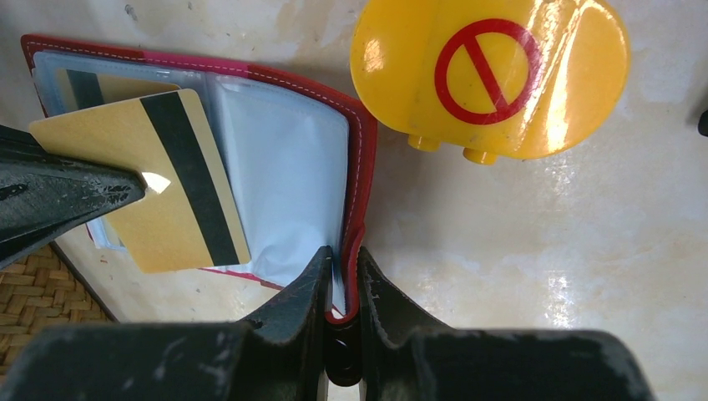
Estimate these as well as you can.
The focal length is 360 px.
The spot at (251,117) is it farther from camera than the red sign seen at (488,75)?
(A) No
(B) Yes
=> (B)
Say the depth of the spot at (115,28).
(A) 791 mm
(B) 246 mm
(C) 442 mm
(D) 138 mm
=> (D)
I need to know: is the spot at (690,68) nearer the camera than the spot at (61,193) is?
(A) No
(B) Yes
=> (B)
